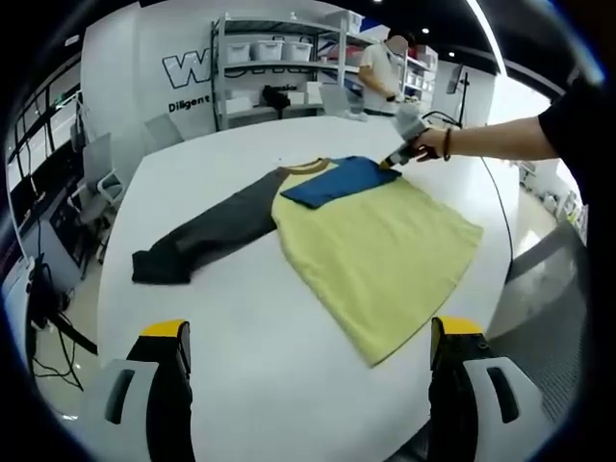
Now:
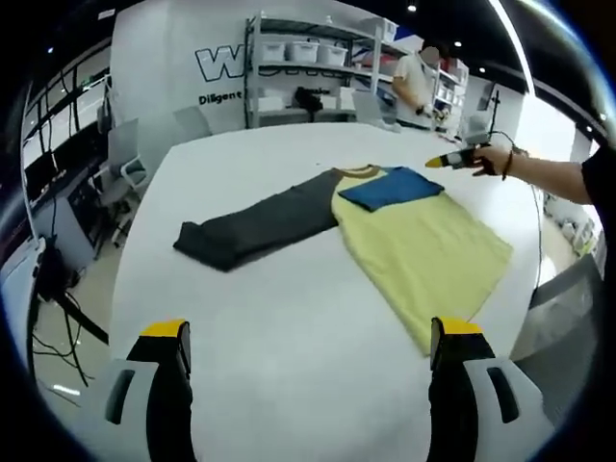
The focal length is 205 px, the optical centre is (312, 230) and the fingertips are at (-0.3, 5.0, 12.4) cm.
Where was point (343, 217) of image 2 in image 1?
[281, 218]
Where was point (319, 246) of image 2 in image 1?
[259, 252]
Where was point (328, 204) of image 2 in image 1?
[269, 206]
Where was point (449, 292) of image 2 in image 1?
[402, 288]
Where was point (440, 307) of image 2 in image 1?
[389, 306]
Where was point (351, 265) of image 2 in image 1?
[288, 269]
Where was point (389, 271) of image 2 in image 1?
[326, 273]
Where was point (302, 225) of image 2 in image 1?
[241, 231]
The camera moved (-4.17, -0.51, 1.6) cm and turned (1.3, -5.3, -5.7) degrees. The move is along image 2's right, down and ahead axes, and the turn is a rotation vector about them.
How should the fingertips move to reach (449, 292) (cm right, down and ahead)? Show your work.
In image 1: (402, 288)
Lens distortion: too large to triangulate
Estimated depth ≈ 22.9 cm
Right of the camera ≈ 19.2 cm
Down from the camera ≈ 8.5 cm
From the fingertips = (right, down, depth) - fingertips = (19.2, 8.5, 22.9) - (-0.3, 5.0, 12.4) = (19.5, 3.5, 10.5) cm
Between the fingers? no
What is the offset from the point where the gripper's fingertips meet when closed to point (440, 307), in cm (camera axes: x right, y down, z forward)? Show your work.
In image 1: (389, 306)
Lens distortion: too large to triangulate
Estimated depth ≈ 21.2 cm
Right of the camera ≈ 16.4 cm
Down from the camera ≈ 9.9 cm
From the fingertips = (right, down, depth) - fingertips = (16.4, 9.9, 21.2) - (-0.3, 5.0, 12.4) = (16.7, 4.9, 8.8) cm
Between the fingers? no
